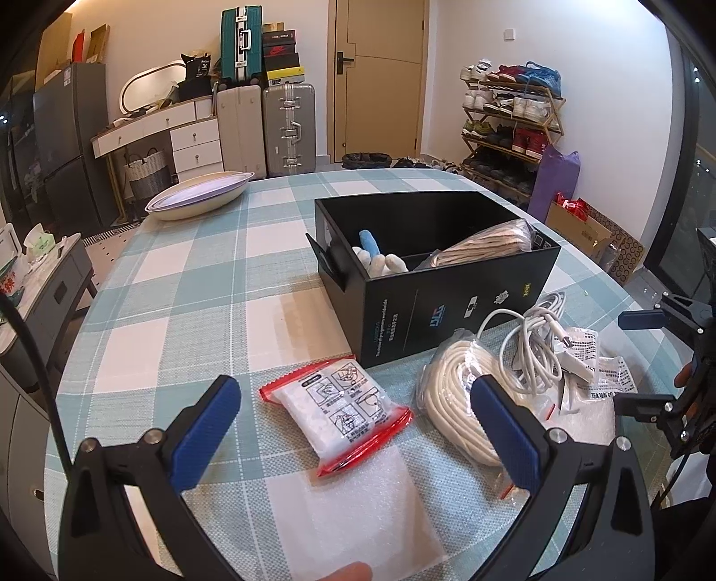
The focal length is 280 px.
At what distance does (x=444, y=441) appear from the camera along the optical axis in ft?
0.456

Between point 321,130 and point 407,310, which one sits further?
point 321,130

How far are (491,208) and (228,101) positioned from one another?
1817mm

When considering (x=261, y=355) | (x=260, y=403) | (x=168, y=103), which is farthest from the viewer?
(x=168, y=103)

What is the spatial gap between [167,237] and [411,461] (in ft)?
1.319

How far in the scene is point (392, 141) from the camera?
229.6cm

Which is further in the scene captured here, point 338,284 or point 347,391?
point 338,284

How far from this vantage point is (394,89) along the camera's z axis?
1942mm

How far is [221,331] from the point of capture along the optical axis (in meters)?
0.198

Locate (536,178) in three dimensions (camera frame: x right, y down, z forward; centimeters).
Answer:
(94.3, -62.2, 111.3)

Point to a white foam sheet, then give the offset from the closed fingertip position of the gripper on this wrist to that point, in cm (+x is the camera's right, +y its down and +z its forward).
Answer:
(366, 505), offset (0.5, 7.2, -2.0)

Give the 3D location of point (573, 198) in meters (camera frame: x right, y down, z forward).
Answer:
(1.215, -0.555, 1.108)

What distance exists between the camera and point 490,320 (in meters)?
0.201

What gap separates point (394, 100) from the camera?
2.018 m

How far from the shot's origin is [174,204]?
1.075ft

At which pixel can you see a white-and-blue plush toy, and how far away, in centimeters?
(375, 259), 21.8 centimeters

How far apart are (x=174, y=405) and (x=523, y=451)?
0.634 ft

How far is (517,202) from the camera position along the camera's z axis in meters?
1.388

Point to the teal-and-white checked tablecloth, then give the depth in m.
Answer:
[178, 277], 0.252 m

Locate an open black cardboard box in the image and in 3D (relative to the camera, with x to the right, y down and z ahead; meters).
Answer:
[447,286], at (0.053, -0.006, 0.154)

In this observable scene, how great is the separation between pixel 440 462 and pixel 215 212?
43.6 cm
